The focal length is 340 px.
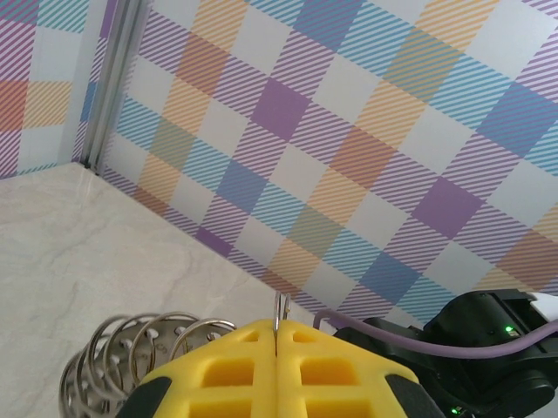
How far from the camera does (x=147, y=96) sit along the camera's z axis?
0.707m

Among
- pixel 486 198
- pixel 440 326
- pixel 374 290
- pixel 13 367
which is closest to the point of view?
pixel 440 326

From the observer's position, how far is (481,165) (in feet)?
1.877

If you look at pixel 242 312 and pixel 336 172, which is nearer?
pixel 242 312

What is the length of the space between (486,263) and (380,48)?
0.425 m

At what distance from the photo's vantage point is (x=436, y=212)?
617 mm

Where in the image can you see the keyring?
(131, 352)

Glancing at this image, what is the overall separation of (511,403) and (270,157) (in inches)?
20.74

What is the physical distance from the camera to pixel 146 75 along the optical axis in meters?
0.693

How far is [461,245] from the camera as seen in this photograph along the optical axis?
2.040ft

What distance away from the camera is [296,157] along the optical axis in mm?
658

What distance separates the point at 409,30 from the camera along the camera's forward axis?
21.24 inches

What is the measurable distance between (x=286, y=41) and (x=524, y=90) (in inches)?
15.28

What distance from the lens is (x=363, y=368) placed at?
6.5 centimetres

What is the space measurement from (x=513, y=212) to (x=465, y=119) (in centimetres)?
18.2

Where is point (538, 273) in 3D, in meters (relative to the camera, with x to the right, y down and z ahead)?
(0.468, 0.113, 0.600)

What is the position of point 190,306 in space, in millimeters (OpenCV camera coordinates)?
(-133, 155, 545)

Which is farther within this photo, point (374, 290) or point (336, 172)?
point (374, 290)
